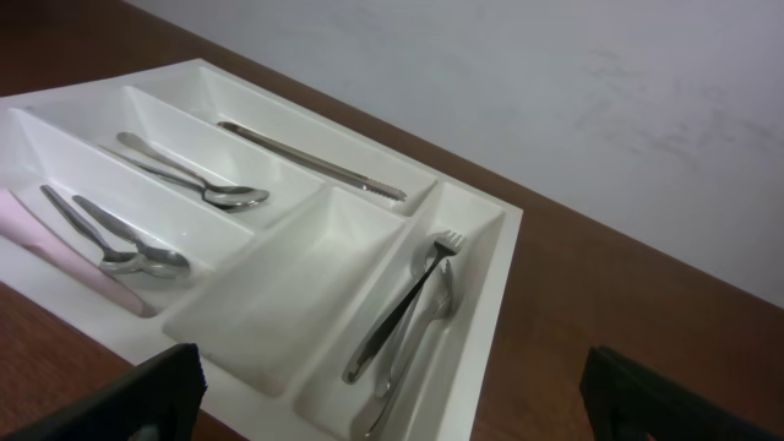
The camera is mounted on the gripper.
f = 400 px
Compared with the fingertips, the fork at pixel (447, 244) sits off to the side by 0.056 m to the right.
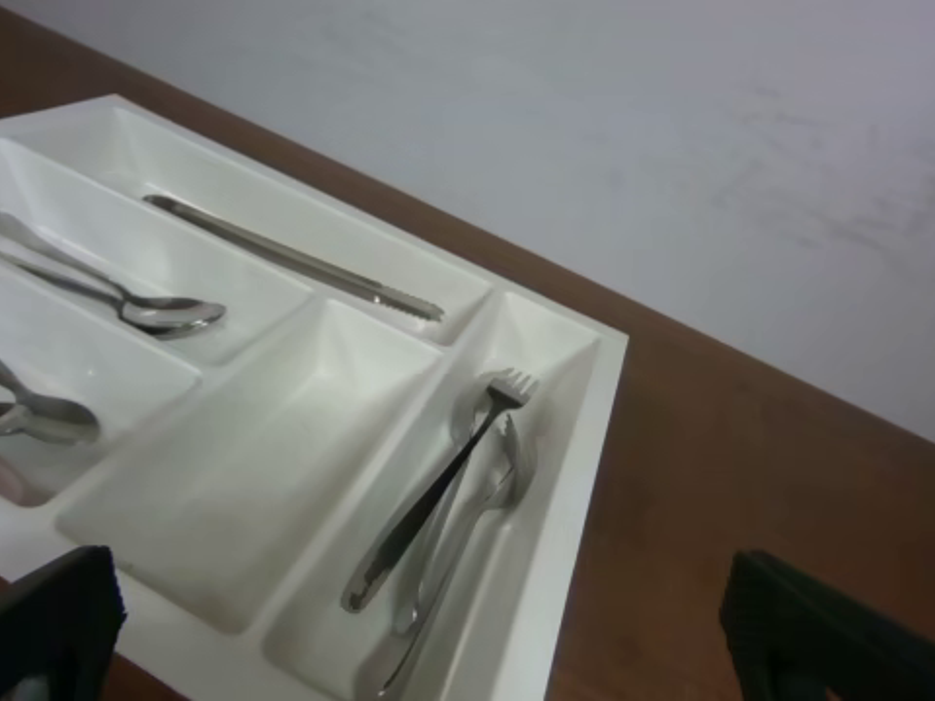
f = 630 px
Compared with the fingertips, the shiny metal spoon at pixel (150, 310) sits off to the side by 0.155 m to the left.
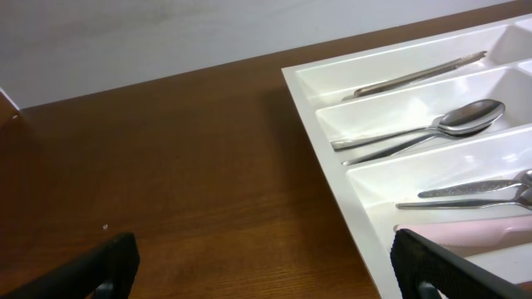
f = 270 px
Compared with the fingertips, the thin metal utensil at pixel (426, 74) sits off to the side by 0.241 m to the right.
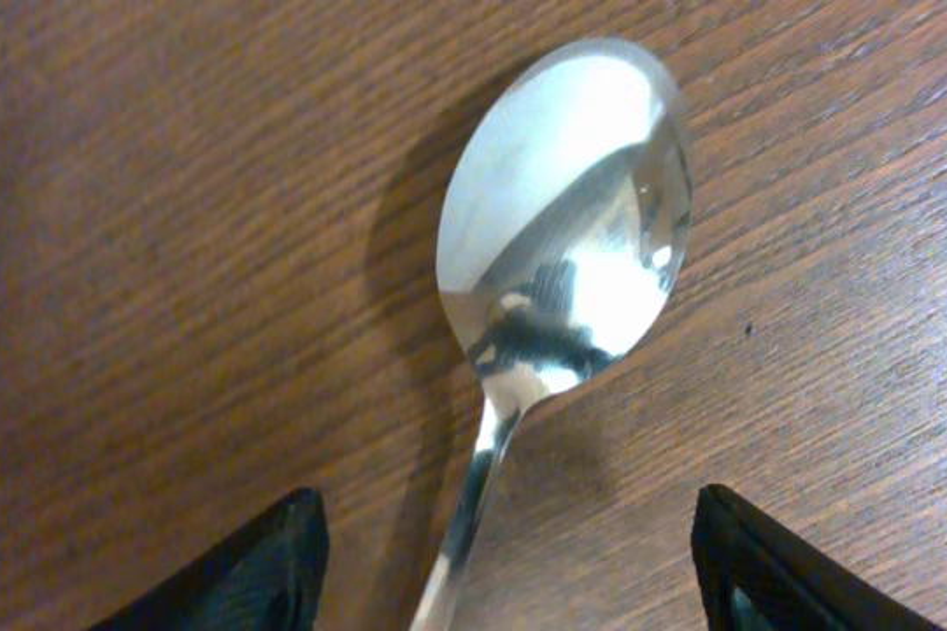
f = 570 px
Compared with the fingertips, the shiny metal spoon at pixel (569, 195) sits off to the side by 0.010 m to the right.
